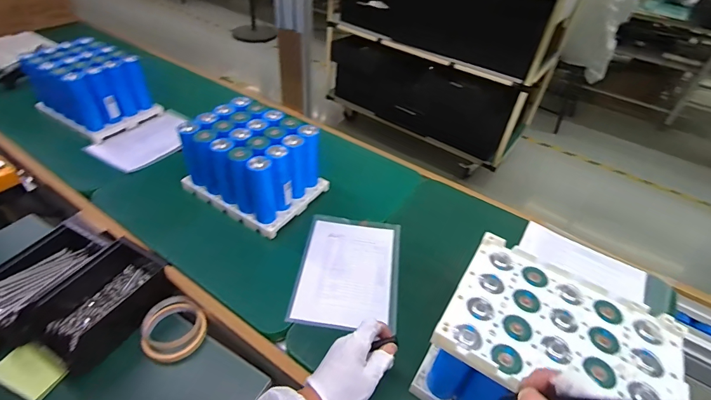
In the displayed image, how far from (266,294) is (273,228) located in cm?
13.2

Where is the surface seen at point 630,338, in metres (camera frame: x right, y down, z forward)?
(0.310, 0.155, 0.417)

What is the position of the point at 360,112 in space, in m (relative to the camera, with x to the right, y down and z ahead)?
(0.033, -0.602, 2.560)

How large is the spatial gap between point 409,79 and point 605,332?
205.4 cm

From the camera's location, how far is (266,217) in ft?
2.21

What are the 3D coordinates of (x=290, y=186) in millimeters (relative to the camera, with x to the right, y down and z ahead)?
(-119, -24, 681)

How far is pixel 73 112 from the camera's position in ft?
2.79

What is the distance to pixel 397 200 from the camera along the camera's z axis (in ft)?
2.67

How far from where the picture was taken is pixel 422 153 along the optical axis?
8.167ft

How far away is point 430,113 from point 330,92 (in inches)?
28.00

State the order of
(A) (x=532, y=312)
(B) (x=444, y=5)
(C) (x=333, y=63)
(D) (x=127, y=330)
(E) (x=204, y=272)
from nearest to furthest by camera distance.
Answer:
(A) (x=532, y=312), (D) (x=127, y=330), (E) (x=204, y=272), (B) (x=444, y=5), (C) (x=333, y=63)

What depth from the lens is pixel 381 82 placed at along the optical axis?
2.38m

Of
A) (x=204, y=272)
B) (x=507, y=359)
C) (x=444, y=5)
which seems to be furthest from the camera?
(x=444, y=5)

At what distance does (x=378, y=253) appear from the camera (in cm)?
67.1

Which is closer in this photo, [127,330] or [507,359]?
[507,359]

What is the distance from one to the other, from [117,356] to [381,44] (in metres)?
2.07

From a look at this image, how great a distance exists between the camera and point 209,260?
713 millimetres

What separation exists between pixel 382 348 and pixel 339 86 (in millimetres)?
2253

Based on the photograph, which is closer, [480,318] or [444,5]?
[480,318]

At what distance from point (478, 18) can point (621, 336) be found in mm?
2223

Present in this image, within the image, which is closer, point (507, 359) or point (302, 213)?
point (507, 359)

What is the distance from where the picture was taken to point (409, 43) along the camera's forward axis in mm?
2299

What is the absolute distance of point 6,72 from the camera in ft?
3.33
